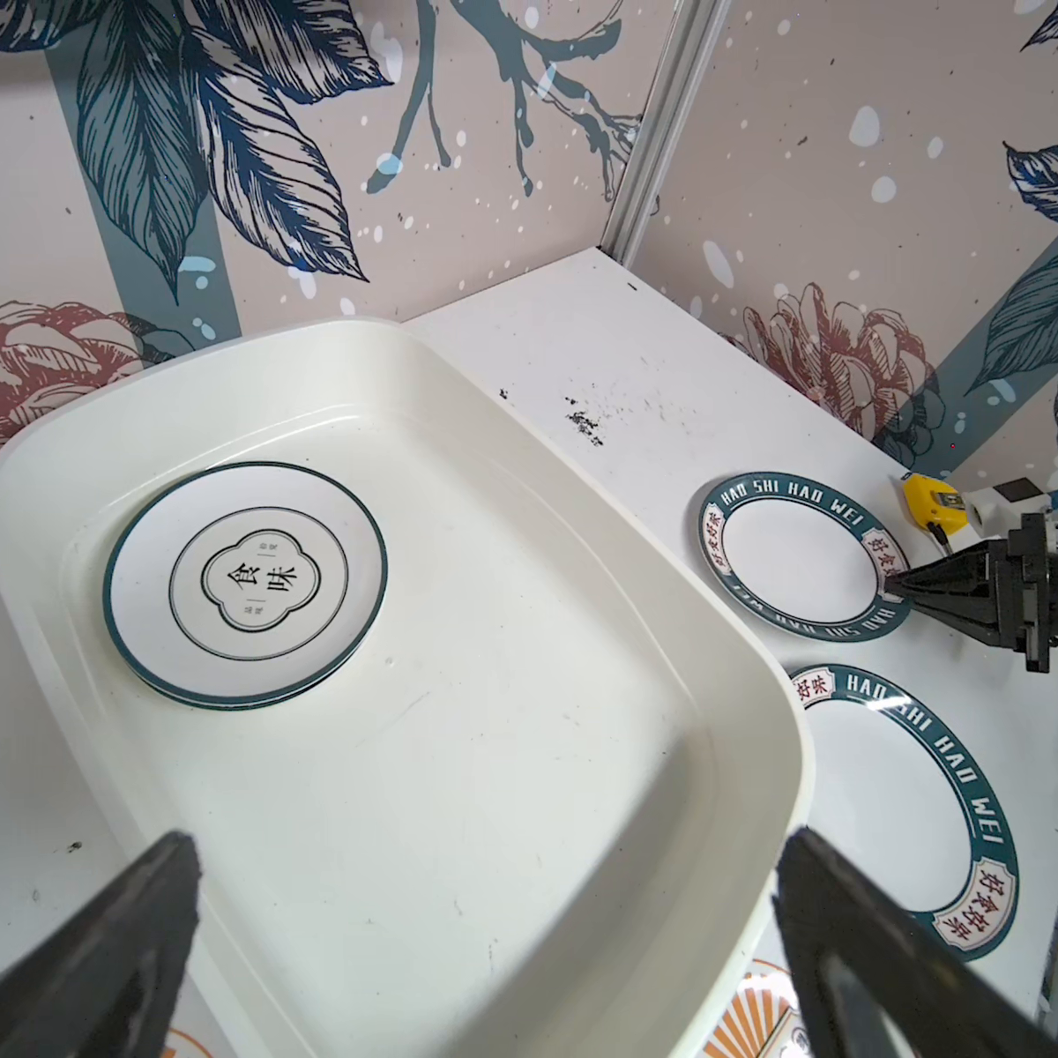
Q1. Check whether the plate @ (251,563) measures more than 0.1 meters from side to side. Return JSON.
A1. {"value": true}

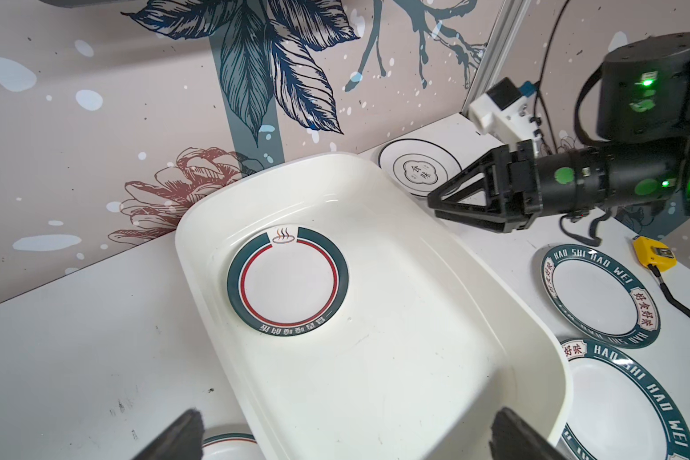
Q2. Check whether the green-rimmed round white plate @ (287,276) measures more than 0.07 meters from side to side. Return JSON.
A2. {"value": true}

